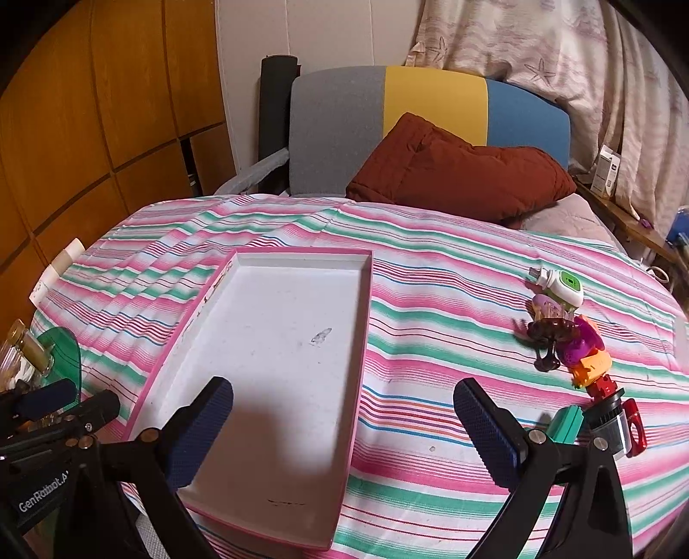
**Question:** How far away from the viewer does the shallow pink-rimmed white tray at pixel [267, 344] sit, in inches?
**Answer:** approximately 10.0 in

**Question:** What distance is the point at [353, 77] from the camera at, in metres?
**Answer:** approximately 0.720 m

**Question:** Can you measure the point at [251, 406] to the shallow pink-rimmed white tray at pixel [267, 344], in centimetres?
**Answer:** approximately 6.9 cm

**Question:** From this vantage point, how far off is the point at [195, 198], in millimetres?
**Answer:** approximately 601 mm

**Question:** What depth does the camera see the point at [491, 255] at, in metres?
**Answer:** approximately 0.360 m

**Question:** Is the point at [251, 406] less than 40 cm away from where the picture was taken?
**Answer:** yes

